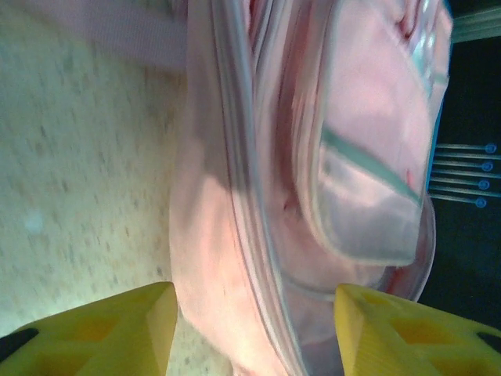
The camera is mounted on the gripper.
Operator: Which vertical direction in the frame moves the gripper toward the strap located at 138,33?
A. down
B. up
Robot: B
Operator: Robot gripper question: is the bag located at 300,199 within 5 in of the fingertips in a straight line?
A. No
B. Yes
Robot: B
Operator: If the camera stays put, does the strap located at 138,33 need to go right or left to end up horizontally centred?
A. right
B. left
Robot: A
